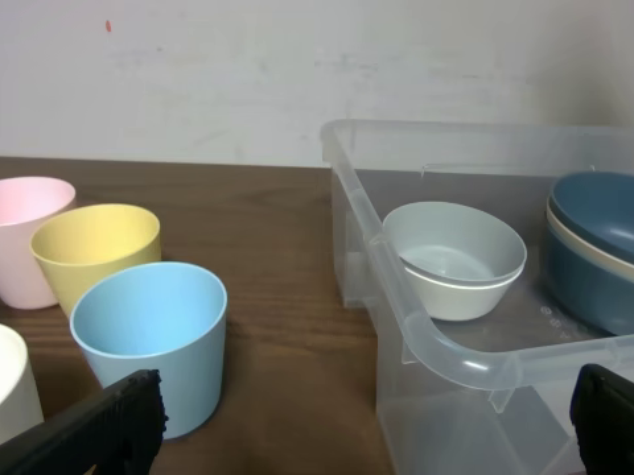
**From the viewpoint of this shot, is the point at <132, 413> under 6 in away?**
Yes.

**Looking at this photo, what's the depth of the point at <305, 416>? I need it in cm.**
Approx. 27.8 cm.

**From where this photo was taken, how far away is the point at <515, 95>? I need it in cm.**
Approx. 55.6 cm.

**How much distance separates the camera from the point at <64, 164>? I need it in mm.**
Approx. 589 mm.

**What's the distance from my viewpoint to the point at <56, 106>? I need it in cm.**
Approx. 56.8 cm.

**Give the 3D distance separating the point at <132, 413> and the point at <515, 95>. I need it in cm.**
Approx. 60.7 cm.

